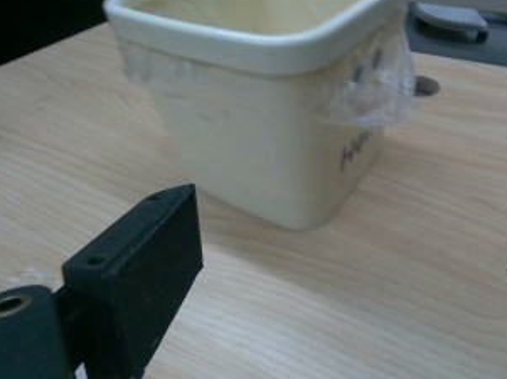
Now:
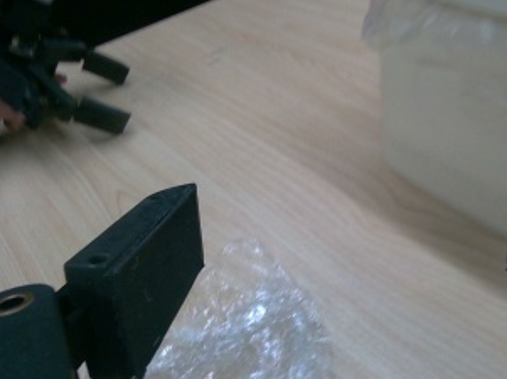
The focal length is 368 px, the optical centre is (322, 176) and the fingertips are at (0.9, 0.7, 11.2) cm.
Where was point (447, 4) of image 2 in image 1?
[160, 51]
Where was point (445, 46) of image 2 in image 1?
[171, 81]
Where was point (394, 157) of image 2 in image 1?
[192, 174]
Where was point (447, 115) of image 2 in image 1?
[201, 134]
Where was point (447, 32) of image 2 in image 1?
[168, 71]
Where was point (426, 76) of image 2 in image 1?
[176, 106]
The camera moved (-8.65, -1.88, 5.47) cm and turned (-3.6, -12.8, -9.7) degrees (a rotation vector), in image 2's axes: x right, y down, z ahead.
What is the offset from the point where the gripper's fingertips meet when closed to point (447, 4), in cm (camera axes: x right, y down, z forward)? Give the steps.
Same point in image 1: (160, 51)
Lens distortion: small
With the camera's turn undone = (160, 51) rotated by (3.6, 12.8, 9.7) degrees = (271, 15)
Disparity in x = 271 - 447 = -176 px
Pixels from centre = 271 - 322 = -51 px
Depth = (focal length * move right - pixels from centre * move ahead) / disparity = (368 * (-8.65) - (-51) * 5.47) / (-176) = (-3183.2 - (-278.97)) / (-176) = -2904.23 / (-176) = 16.5 cm
Right of the camera = (x - centre x) * depth / focal length = (447 - 322) * 16.5 / 368 = 5.6 cm
Down from the camera = (y - centre y) * depth / focal length = (4 - 176) * 16.5 / 368 = -7.7 cm
Offset = (right, down, depth) - fingertips = (5.6, -7.7, 16.5) - (0.9, 0.7, 11.2) = (4.7, -8.4, 5.3) cm
If I closed now, would that point be between the fingertips? no
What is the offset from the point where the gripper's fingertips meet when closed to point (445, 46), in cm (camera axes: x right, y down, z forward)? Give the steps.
Same point in image 1: (171, 81)
Lens distortion: small
With the camera's turn undone = (171, 81) rotated by (3.6, 12.8, 9.7) degrees = (277, 46)
Disparity in x = 277 - 445 = -168 px
Pixels from centre = 277 - 322 = -45 px
Depth = (focal length * move right - pixels from centre * move ahead) / disparity = (368 * (-8.65) - (-45) * 5.47) / (-168) = (-3183.2 - (-246.15)) / (-168) = -2937.05 / (-168) = 17.5 cm
Right of the camera = (x - centre x) * depth / focal length = (445 - 322) * 17.5 / 368 = 5.8 cm
Down from the camera = (y - centre y) * depth / focal length = (46 - 176) * 17.5 / 368 = -6.2 cm
Offset = (right, down, depth) - fingertips = (5.8, -6.2, 17.5) - (0.9, 0.7, 11.2) = (4.9, -6.9, 6.3) cm
If I closed now, would that point be between the fingertips? no
